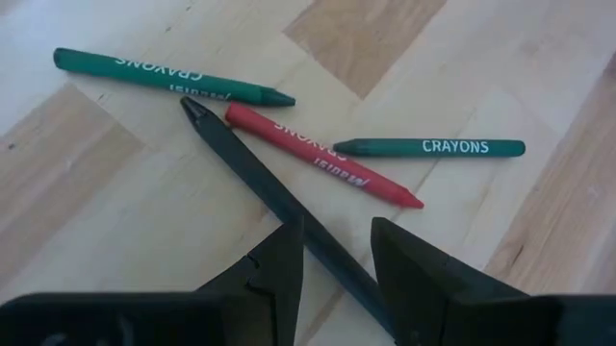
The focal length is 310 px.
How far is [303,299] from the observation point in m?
0.118

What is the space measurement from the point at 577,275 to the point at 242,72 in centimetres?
17.6

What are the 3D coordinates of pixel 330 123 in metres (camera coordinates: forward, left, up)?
(0.133, -0.009, 0.022)

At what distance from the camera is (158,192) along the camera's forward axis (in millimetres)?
115

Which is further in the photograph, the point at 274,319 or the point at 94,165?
the point at 94,165

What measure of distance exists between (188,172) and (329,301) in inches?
2.88

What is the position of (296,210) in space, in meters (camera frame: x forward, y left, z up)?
(0.118, 0.004, -0.013)

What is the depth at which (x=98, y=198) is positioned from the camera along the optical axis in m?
0.111

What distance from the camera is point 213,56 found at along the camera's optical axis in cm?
12.9

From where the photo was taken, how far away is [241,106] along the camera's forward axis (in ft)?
0.402

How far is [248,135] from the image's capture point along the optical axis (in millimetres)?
125

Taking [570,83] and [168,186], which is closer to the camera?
[168,186]

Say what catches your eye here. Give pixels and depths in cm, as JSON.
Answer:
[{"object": "black pen", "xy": [280, 204], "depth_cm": 11.8}]

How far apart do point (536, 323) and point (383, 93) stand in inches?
4.54

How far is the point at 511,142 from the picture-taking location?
0.461 feet

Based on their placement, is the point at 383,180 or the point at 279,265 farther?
the point at 383,180

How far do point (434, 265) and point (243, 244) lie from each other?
71 mm

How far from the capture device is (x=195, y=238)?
0.115 m
